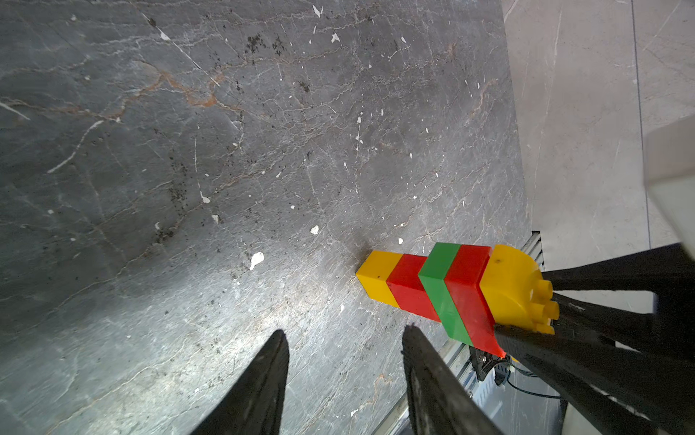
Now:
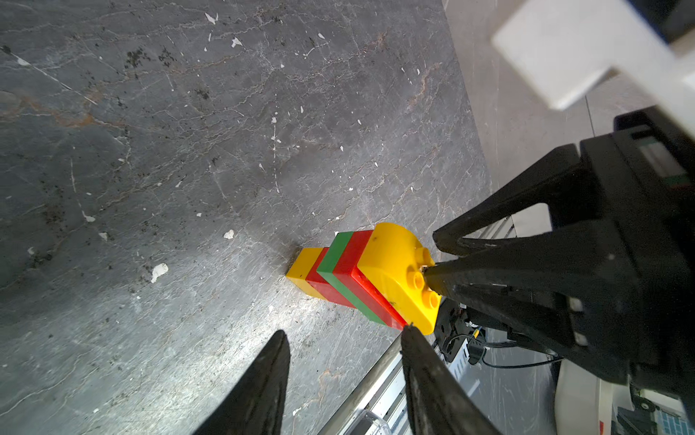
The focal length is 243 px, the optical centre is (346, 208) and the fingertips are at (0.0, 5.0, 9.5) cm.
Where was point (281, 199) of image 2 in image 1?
[358, 200]
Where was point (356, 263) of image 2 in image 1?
[477, 280]
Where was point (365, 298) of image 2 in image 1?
[471, 315]
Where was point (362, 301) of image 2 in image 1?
[461, 315]
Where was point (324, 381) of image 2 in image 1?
[378, 386]
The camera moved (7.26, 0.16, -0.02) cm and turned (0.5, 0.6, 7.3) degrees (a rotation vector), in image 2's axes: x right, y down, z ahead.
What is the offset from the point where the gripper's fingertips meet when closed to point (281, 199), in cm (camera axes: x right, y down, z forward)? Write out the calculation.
Same point in image 1: (358, 200)
Lens distortion: small
Without the rotation = (358, 200) rotated by (-0.5, -0.6, -7.3) degrees = (354, 201)
Parallax in x = 354 − 281 = 73 px
Pixels from centre = 354 − 346 = 8 px
Depth = (focal length × move right − pixels from centre × move ahead) / parallax = (243 × 7.26 − 8 × (-0.02)) / 73 = (1764.18 − (-0.16)) / 73 = 1764.34 / 73 = 24.2 cm
Right of the camera = (x − centre x) × depth / focal length = (281 − 346) × 24.2 / 243 = -6.5 cm
Down from the camera = (y − centre y) × depth / focal length = (199 − 208) × 24.2 / 243 = -0.9 cm
From the fingertips = (right, down, depth) − fingertips = (-6.5, -0.9, 24.2) − (0.0, 5.0, 9.5) = (-6.5, -5.9, 14.7) cm
If I closed now, would that point be between the fingertips? no
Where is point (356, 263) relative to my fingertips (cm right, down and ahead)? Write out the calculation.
Same point in image 1: (477, 280)
Lens distortion: small
Without the rotation = (477, 280) rotated by (-0.5, -0.6, -7.3) degrees = (482, 265)
Parallax in x = 482 − 356 = 126 px
Pixels from centre = 482 − 346 = 136 px
Depth = (focal length × move right − pixels from centre × move ahead) / parallax = (243 × 7.26 − 136 × (-0.02)) / 126 = (1764.18 − (-2.72)) / 126 = 1766.9 / 126 = 14.0 cm
Right of the camera ≈ 0.6 cm
Down from the camera ≈ 3.0 cm
From the fingertips = (right, down, depth) − fingertips = (0.6, 3.0, 14.0) − (0.0, 5.0, 9.5) = (0.6, -2.0, 4.5) cm
If I closed now, would that point be between the fingertips? no
